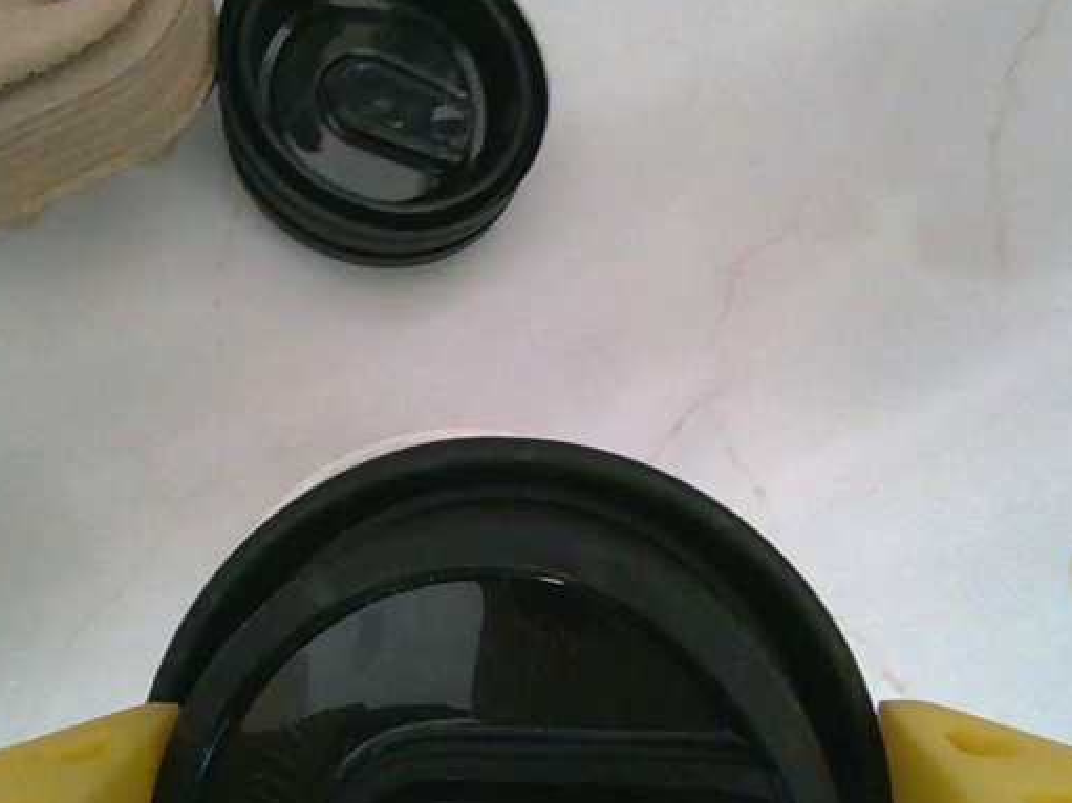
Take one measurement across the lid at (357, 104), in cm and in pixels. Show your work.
Real size ≈ 8.9 cm
Edge pixels: (221, 104), (546, 104)
Size in the image = 546 - 221 = 325 px
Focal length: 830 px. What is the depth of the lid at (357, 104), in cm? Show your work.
Distance from the camera = focal length · real size / size in the image = 830 · 8.9 / 325 = 22.7 cm
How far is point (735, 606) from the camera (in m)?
0.089
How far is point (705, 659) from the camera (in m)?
0.077
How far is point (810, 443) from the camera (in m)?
0.274
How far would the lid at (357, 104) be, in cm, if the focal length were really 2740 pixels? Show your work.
Distance from the camera = focal length · real size / size in the image = 2740 · 8.9 / 325 = 75.0 cm
